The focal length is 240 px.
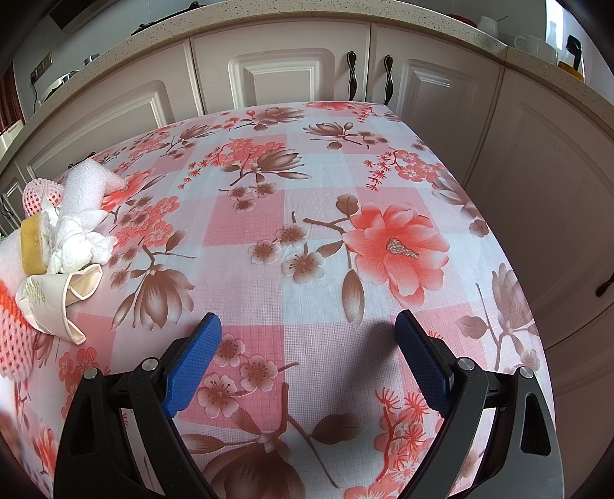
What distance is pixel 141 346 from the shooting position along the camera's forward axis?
0.351ft

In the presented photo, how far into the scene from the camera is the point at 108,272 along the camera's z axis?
138mm

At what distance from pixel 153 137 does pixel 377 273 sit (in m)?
0.401

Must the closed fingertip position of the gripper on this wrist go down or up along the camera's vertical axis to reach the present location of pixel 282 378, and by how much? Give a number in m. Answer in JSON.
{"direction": "down", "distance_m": 0.023}

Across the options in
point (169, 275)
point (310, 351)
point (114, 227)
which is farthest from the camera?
point (114, 227)

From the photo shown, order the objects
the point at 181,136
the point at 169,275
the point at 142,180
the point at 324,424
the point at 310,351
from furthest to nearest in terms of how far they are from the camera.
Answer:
1. the point at 181,136
2. the point at 142,180
3. the point at 169,275
4. the point at 310,351
5. the point at 324,424

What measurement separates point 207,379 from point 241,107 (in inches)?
16.38

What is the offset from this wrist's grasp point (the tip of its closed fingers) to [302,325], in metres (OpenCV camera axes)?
(-0.004, 0.000, -0.011)

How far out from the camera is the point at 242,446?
0.080 m

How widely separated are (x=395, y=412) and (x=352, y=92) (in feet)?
1.401

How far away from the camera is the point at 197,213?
17.2 centimetres

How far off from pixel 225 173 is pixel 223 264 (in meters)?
0.106

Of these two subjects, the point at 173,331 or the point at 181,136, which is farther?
the point at 181,136

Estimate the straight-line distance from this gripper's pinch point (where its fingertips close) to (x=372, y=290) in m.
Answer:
0.038

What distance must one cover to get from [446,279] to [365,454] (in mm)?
113

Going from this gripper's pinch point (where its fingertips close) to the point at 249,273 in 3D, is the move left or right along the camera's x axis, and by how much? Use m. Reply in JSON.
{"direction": "left", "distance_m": 0.037}

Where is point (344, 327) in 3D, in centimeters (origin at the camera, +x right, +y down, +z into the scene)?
(1.8, 3.8, 11.8)

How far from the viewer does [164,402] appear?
54 mm

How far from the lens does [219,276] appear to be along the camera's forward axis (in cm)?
13.7

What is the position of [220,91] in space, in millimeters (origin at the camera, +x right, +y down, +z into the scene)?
(-155, -282, 318)

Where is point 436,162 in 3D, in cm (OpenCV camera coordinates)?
(13.8, -9.9, 21.9)

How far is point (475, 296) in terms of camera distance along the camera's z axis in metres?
0.125

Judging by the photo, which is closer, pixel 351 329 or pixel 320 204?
pixel 351 329

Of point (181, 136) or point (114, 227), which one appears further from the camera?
point (181, 136)

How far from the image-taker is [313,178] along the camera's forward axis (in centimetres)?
19.5

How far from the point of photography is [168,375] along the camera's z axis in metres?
0.063

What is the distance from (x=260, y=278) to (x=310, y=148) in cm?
15.8
